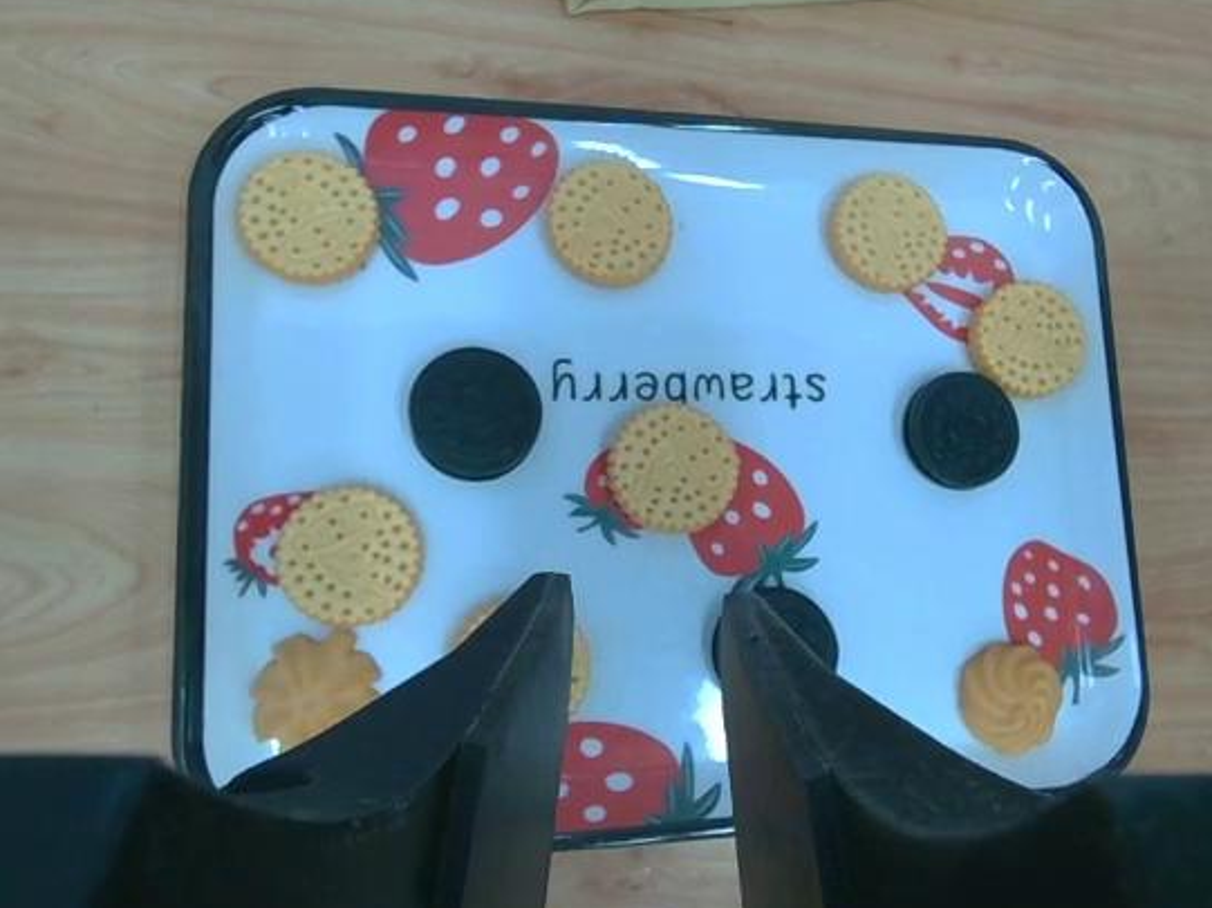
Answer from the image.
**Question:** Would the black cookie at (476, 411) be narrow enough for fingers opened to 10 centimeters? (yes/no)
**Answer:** Yes.

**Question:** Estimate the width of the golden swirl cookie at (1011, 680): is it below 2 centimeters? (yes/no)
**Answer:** No.

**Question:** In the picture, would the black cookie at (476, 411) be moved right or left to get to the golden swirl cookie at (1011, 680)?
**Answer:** Right.

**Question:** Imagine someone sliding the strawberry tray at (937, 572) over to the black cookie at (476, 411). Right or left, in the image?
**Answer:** Left.

